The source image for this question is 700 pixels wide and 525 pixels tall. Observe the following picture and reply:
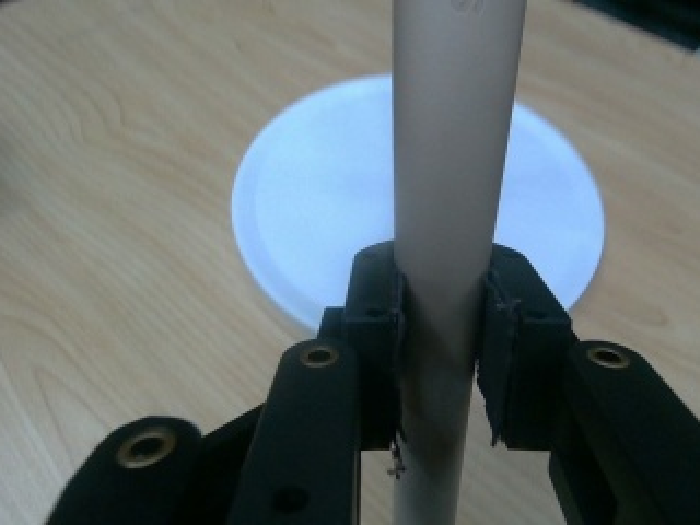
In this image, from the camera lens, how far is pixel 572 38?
14.63 inches

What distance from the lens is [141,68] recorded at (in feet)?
1.173

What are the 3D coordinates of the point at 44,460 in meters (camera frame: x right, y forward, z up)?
(-0.124, 0.204, -0.081)

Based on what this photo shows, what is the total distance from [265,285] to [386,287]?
15.9 centimetres

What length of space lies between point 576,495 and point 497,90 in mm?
59

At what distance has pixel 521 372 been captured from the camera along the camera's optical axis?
0.075m

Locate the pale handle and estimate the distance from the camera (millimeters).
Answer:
(456, 132), 69 millimeters

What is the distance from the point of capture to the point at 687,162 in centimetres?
28.8

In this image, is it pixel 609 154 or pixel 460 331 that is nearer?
pixel 460 331

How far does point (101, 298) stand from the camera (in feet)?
0.812

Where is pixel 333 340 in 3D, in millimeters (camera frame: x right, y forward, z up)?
(-2, 76, -12)

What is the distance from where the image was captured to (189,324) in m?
0.238

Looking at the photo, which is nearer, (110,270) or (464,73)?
(464,73)

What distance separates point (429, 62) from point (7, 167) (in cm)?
32.3

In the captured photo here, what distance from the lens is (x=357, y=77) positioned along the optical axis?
1.137ft

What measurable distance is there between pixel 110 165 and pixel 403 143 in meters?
0.278

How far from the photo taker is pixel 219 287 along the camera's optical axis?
0.249m

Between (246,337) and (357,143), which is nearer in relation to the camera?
(246,337)
